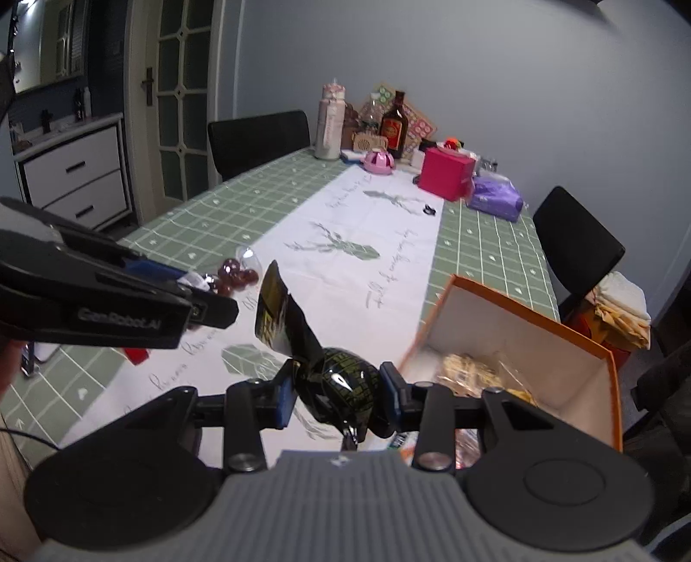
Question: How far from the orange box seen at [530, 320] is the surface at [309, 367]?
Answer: 27.2 cm

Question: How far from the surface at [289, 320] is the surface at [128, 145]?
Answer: 213.5 cm

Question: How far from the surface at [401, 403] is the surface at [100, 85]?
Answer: 245.8 cm

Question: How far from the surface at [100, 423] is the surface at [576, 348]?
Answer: 50.1 cm

